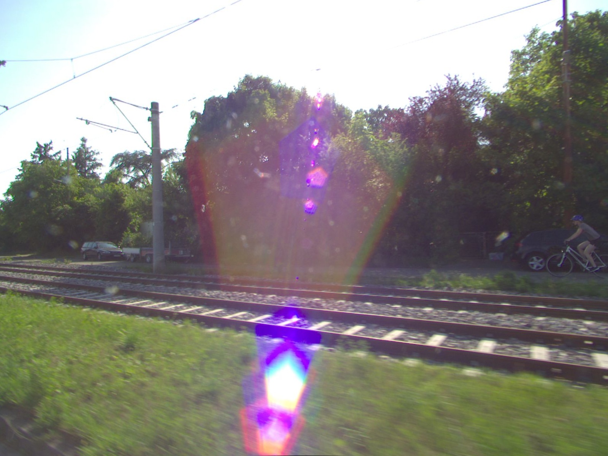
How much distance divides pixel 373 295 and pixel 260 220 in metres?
13.9

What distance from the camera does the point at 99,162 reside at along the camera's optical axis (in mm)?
76000

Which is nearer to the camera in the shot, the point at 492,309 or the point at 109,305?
the point at 492,309

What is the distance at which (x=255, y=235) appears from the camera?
70.2 ft

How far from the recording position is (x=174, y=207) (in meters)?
23.0

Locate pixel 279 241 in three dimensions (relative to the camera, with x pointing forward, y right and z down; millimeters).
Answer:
(20580, -1385, 705)

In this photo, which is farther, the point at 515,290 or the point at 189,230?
the point at 189,230

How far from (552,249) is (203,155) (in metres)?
18.7

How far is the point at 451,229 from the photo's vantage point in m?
17.4

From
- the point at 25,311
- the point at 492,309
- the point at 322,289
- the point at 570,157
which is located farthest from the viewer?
the point at 570,157

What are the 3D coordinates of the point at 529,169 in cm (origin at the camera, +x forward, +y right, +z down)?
(1515, 905, -225)

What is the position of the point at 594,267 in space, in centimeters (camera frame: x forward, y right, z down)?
(1107, 854, 112)

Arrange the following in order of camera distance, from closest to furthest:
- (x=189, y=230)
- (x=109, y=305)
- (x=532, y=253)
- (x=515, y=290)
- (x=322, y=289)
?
(x=109, y=305) < (x=515, y=290) < (x=322, y=289) < (x=532, y=253) < (x=189, y=230)

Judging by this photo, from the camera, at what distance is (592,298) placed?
8134 millimetres

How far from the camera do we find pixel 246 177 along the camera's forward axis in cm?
2352

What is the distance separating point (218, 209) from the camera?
75.7ft

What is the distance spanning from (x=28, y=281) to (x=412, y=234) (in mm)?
15912

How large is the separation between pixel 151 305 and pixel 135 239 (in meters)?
23.0

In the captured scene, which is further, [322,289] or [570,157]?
[570,157]

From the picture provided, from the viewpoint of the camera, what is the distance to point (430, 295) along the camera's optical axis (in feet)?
29.9

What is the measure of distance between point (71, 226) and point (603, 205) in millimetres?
44392

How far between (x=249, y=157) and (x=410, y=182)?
9387 millimetres

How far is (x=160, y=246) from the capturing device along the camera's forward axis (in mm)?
16495
